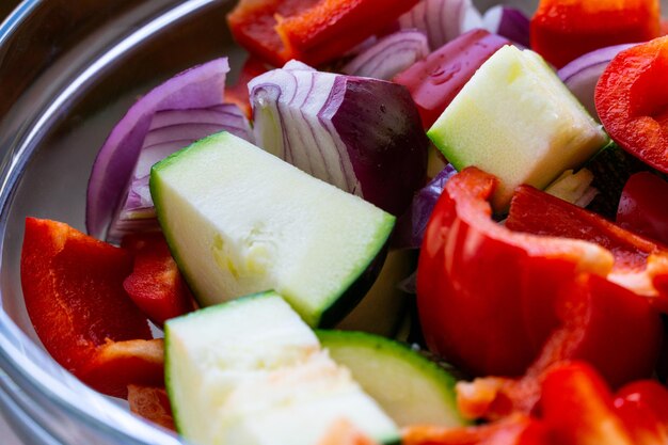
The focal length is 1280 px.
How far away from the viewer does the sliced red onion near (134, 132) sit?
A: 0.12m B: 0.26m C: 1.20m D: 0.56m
B
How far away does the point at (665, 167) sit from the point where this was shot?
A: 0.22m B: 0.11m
A
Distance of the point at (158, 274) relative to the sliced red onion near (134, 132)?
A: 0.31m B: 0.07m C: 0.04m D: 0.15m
C
